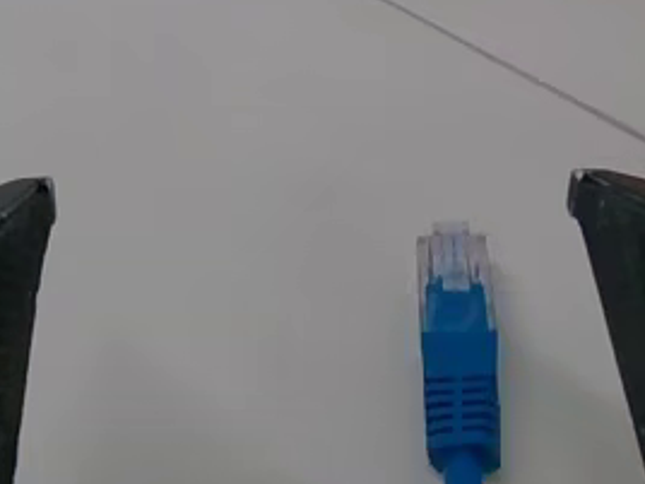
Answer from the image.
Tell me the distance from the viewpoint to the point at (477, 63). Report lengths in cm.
20.3 cm, roughly.

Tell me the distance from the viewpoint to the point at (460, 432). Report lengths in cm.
13.9 cm, roughly.

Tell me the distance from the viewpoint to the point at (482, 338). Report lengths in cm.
14.7 cm, roughly.

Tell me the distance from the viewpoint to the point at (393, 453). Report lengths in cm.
14.0 cm, roughly.

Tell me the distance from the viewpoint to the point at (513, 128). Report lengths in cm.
19.1 cm, roughly.

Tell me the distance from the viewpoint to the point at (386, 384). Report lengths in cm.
14.8 cm, roughly.

